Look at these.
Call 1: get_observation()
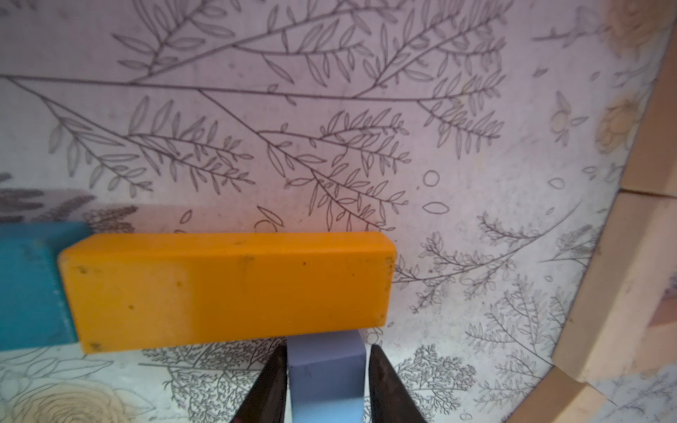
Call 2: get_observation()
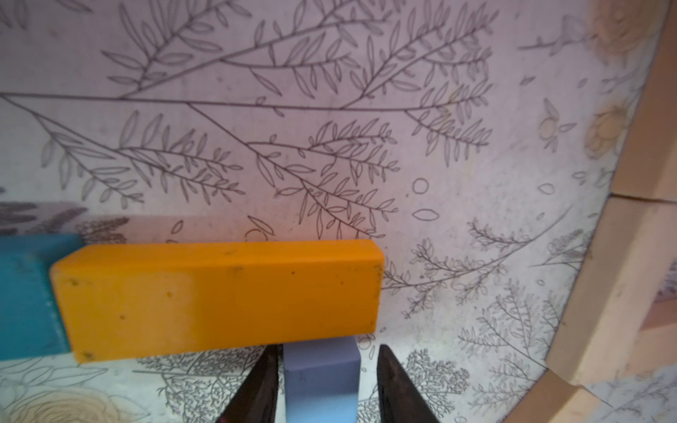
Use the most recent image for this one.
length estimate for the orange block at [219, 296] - 0.089 m.
